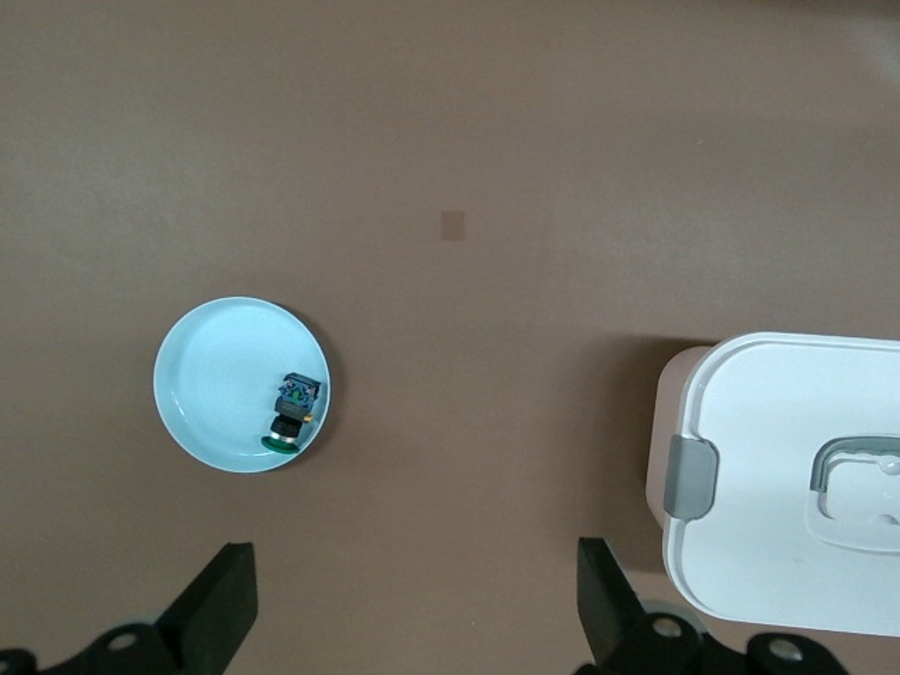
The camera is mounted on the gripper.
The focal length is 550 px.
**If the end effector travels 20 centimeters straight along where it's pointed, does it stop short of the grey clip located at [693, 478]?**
yes

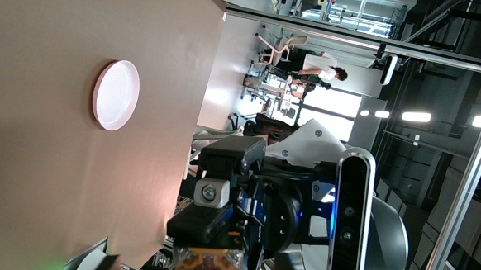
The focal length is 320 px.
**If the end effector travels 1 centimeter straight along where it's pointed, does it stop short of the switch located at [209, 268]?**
yes

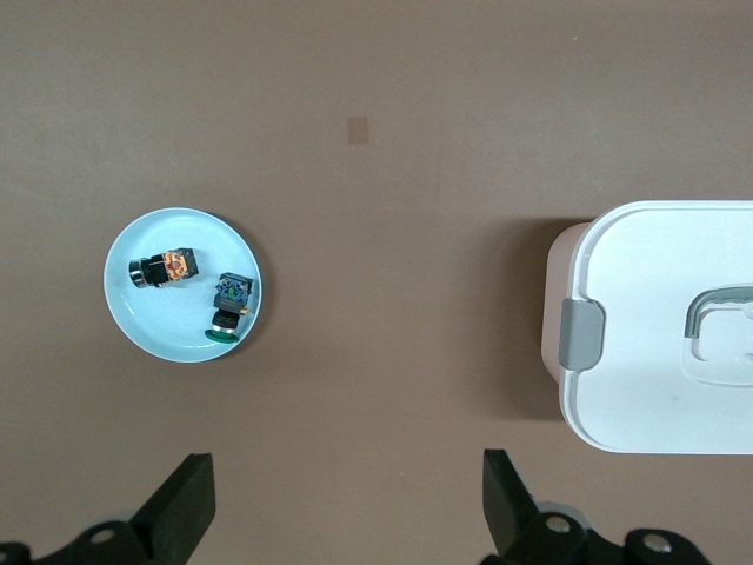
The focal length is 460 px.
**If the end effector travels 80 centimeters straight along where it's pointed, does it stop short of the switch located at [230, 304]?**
no

